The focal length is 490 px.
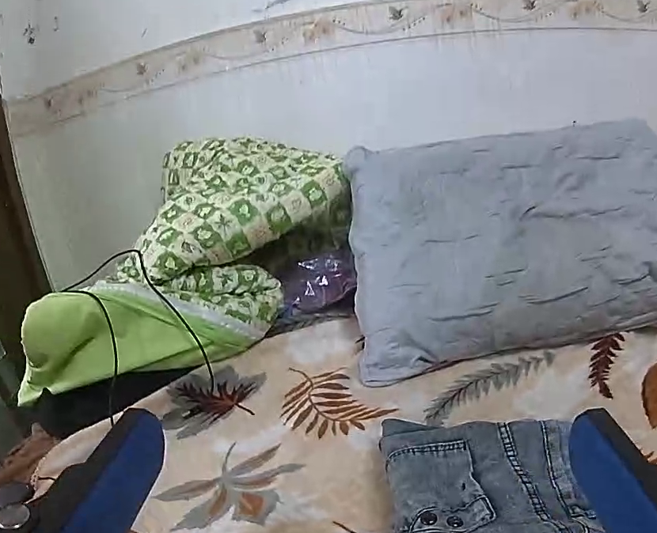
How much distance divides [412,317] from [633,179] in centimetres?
43.3

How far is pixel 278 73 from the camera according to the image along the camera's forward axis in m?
1.018

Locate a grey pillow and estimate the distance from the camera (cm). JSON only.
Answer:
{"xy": [532, 236], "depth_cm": 67.0}

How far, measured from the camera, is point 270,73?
1018mm

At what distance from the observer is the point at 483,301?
0.643 m

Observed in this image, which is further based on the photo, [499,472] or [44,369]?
[44,369]

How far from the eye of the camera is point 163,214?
795 millimetres

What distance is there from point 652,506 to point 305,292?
79.6 centimetres

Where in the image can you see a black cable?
(163, 298)

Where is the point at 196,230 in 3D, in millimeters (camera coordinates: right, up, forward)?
(-208, 57, 748)

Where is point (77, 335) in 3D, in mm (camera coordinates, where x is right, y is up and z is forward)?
(-375, -101, 650)

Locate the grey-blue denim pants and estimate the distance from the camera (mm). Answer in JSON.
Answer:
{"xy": [484, 513], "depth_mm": 363}

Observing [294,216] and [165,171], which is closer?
[294,216]

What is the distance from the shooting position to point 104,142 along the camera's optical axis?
43.65 inches

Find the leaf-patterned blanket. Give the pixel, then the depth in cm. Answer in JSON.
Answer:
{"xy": [239, 521], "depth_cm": 45.2}

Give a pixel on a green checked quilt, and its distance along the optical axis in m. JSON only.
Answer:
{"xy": [239, 220], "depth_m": 0.765}

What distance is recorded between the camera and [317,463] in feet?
1.747

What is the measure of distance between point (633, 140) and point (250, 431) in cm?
77.7

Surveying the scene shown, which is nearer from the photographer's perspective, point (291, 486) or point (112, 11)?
point (291, 486)

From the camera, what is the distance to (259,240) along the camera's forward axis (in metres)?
0.783

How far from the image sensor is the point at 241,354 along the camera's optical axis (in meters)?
0.759

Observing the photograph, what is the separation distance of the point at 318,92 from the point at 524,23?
48.9 centimetres
